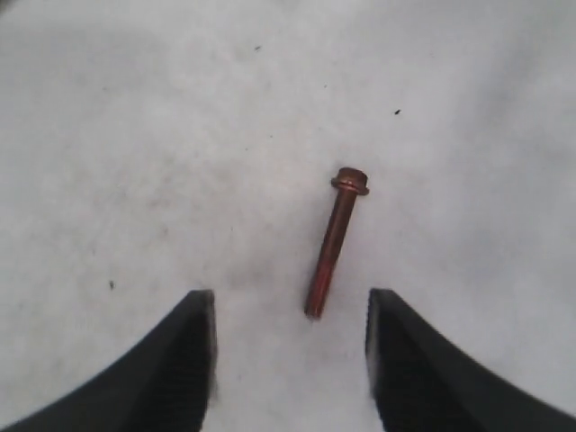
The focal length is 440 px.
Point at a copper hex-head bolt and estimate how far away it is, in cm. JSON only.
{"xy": [351, 180], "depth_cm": 21.9}
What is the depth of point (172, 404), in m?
0.082
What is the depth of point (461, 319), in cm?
22.9
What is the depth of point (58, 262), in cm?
19.9
